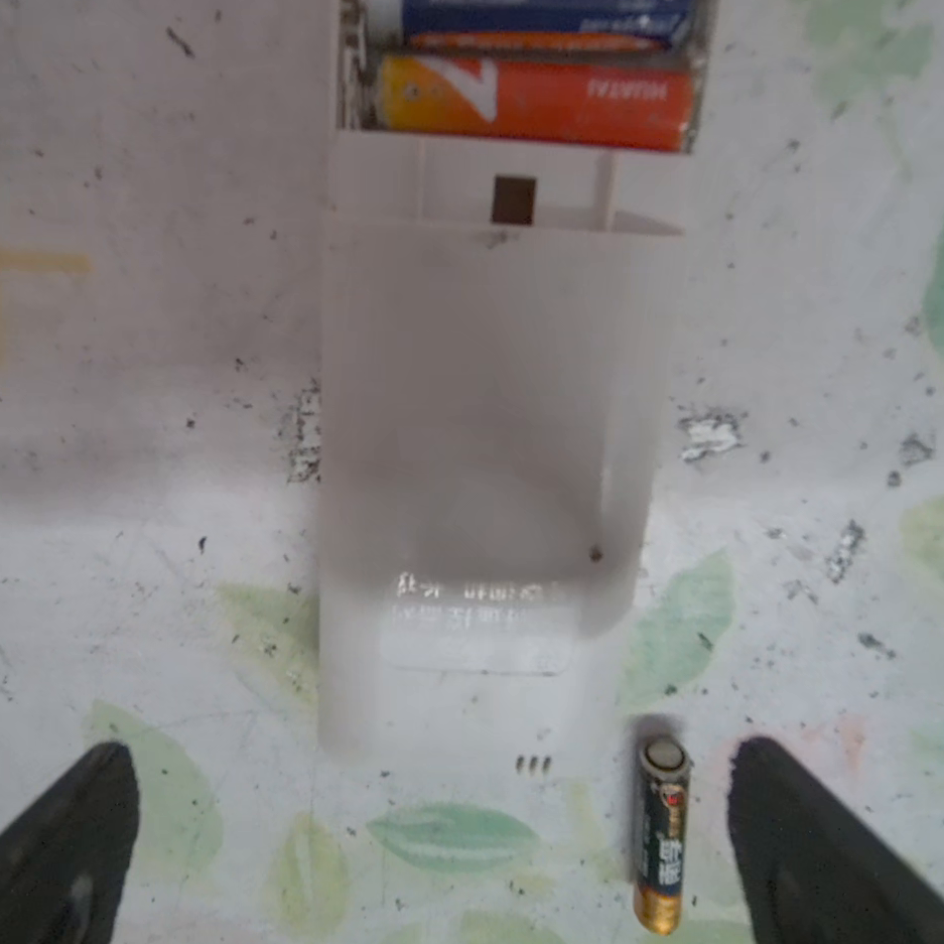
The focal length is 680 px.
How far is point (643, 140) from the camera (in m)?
0.09
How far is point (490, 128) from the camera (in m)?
0.09
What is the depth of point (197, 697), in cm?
13.8
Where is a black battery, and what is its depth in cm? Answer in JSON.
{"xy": [660, 825], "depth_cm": 13.8}
